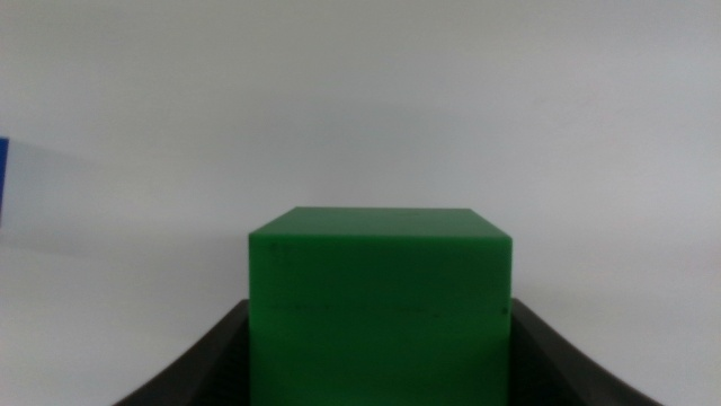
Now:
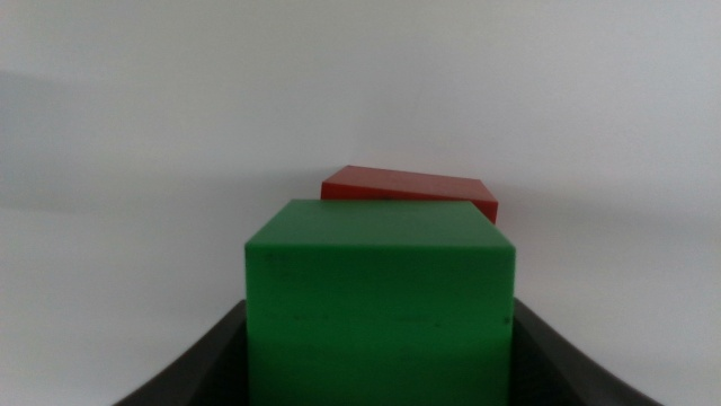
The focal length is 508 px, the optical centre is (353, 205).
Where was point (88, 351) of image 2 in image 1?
[75, 371]
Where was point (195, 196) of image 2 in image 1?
[175, 254]
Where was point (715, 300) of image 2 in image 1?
hidden
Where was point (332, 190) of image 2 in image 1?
hidden
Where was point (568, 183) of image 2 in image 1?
hidden
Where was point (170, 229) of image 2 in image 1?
[153, 277]
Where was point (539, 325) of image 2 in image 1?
on the gripper
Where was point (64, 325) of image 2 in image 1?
[60, 348]
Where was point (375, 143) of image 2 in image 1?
hidden
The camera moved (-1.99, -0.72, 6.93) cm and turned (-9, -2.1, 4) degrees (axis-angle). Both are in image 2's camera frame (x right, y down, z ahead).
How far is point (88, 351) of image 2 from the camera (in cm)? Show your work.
Same point in image 1: (75, 371)
Lens distortion: small
Without the rotation = (75, 371) rotated by (9, 2.1, -4) degrees = (118, 301)
Parallax in y = 301 - 351 = -50 px
Pixels from centre = 301 - 205 = 96 px
Depth = (focal length * move down - pixels from centre * move ahead) / parallax = (508 * (-0.72) - 96 * 6.93) / (-50) = (-365.76 - 665.28) / (-50) = -1031.04 / (-50) = 20.6 cm
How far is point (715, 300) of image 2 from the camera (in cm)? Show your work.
Same point in image 1: hidden, so can't triangulate
Depth by eye ≈ 18.5 cm
